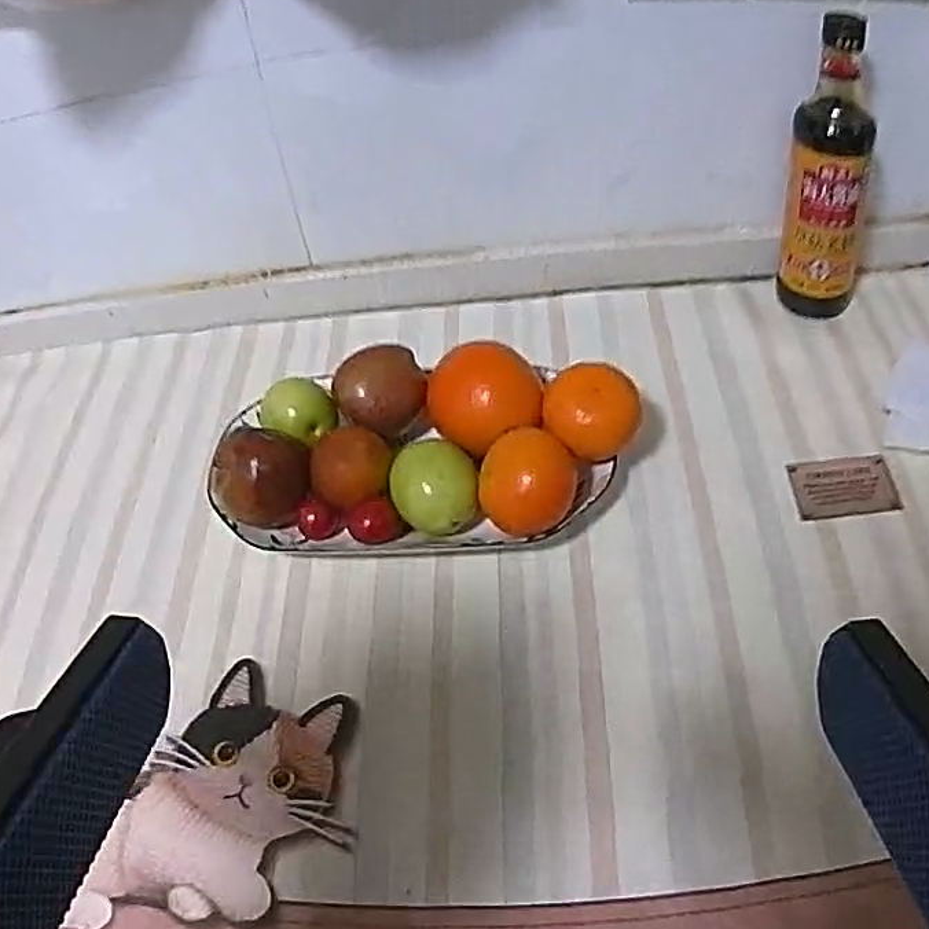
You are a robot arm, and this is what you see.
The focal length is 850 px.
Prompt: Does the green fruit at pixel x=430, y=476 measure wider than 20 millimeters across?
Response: yes

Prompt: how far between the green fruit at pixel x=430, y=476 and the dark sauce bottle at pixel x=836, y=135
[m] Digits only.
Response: 0.362

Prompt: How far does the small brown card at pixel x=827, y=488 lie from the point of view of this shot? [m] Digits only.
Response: 0.531

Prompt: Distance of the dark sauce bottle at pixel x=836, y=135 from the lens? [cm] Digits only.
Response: 54.2

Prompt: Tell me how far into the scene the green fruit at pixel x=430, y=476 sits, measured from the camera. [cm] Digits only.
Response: 50.4

